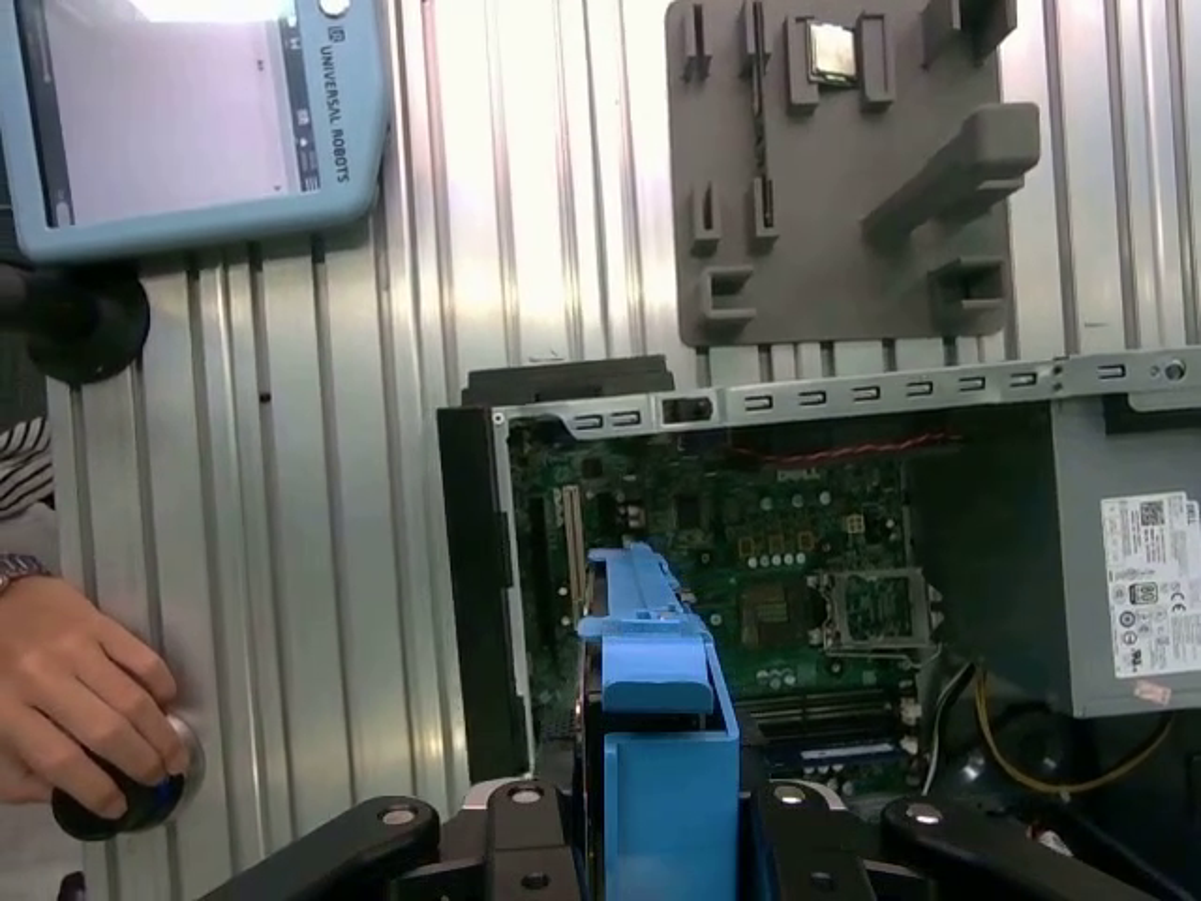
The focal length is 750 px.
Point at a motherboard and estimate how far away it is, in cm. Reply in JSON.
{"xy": [753, 562], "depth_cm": 44.8}
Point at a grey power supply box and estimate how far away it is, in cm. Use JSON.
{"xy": [1124, 562], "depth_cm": 31.7}
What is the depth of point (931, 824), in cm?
10.6
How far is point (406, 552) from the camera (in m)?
0.474
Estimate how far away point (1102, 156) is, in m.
0.477
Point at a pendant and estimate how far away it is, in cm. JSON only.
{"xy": [179, 113], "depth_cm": 43.9}
